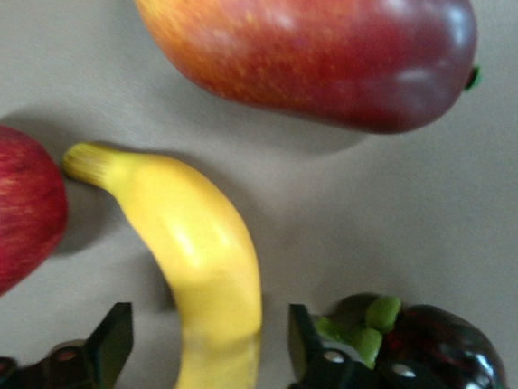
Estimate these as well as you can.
[INFO] the apple @ x=3, y=193 horizontal side vs hand: left
[INFO] viewer distance to the apple @ x=3, y=193 (mm): 112
[INFO] distance, fingertips to the yellow banana (mm): 58
[INFO] up/down move to align with the apple @ x=3, y=193 (tool frame) (mm; use signs: + is down): -68
